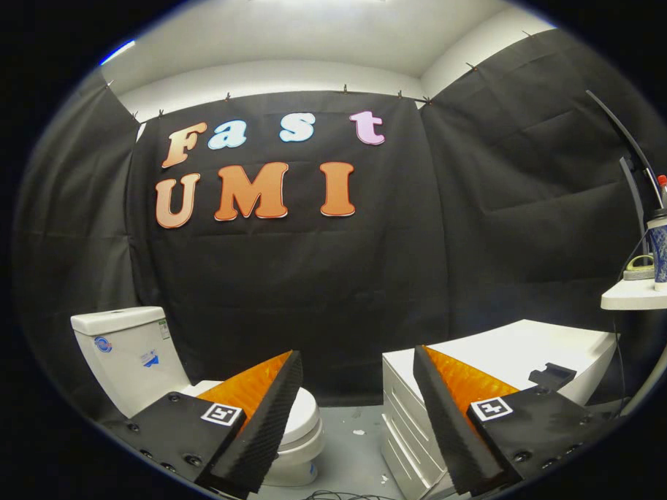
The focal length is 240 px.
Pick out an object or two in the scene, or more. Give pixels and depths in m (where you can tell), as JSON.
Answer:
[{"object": "toilet", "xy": [136, 358]}, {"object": "grey floor", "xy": [351, 452]}, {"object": "small white shelf", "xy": [643, 298]}, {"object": "white drawer cabinet", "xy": [511, 353], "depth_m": 0.403}]

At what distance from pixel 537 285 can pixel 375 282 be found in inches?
30.71

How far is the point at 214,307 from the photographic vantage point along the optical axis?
3.807ft

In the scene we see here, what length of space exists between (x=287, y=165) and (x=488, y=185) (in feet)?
3.485

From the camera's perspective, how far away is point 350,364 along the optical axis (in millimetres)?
1140

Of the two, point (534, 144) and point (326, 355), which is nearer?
point (534, 144)

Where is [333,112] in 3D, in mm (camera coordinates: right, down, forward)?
(-26, -1018, 1310)

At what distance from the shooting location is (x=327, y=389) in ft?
3.679

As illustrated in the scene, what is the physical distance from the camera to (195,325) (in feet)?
3.800

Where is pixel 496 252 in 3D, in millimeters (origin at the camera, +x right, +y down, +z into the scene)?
(750, 5, 927)

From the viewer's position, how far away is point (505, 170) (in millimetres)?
836

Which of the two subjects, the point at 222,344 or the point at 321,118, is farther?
the point at 321,118

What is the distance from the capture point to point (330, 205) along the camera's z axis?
4.035 ft

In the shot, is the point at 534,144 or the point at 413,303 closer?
the point at 534,144

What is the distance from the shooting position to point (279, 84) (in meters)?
1.380

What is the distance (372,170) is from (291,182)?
18.01 inches

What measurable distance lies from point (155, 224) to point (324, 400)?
1.573 m

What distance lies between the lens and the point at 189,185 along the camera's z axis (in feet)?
3.988
